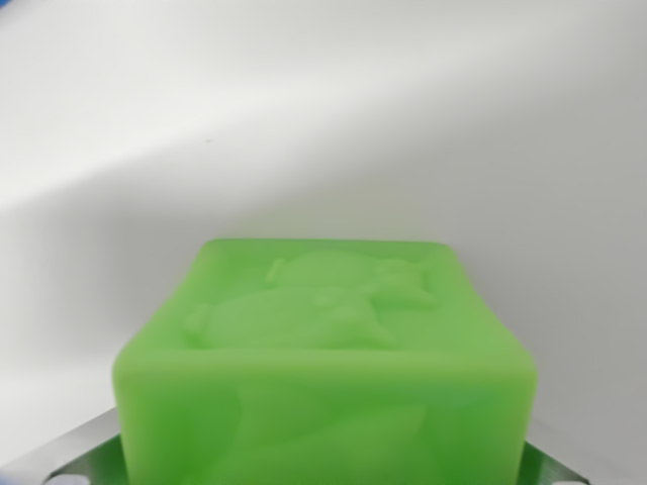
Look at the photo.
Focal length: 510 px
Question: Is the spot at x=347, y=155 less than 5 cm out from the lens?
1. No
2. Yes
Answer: 1

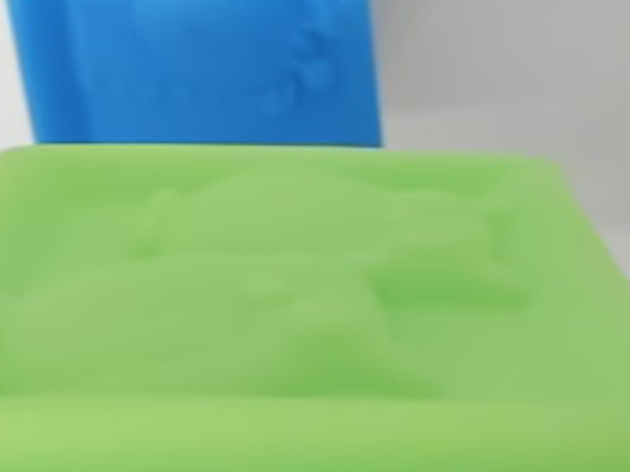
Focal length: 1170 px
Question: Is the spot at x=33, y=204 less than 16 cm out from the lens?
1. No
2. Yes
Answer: 2

